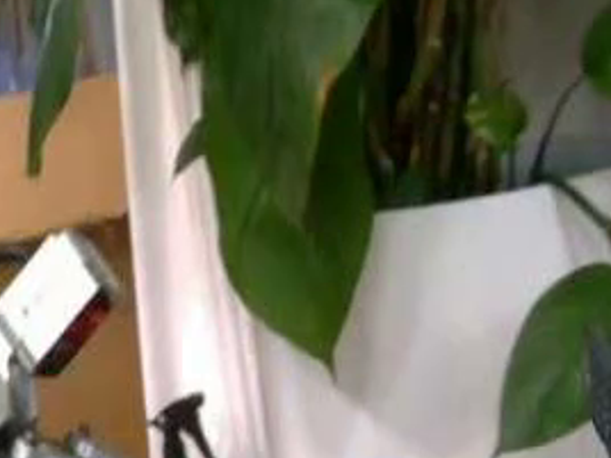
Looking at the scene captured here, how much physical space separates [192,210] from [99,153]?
21.4cm

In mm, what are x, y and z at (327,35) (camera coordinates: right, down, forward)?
(10, -80, 429)

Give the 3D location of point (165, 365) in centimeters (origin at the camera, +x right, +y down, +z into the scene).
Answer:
(-20.2, 14.7, 104.0)

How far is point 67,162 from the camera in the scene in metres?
1.092

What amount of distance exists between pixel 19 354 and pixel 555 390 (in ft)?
0.949

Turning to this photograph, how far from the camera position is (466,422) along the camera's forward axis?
1.917ft

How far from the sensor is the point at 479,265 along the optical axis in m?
0.554

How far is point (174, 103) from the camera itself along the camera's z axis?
3.307 ft

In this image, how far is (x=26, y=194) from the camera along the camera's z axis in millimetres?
1063

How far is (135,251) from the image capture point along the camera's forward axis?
1.020m

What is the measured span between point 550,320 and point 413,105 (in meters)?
0.174

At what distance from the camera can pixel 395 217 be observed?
54.2 cm

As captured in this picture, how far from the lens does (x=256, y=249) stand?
54.5cm

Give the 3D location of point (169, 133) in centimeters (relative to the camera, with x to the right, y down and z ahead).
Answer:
(-18.8, -9.9, 101.7)

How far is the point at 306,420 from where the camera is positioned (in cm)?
65.1
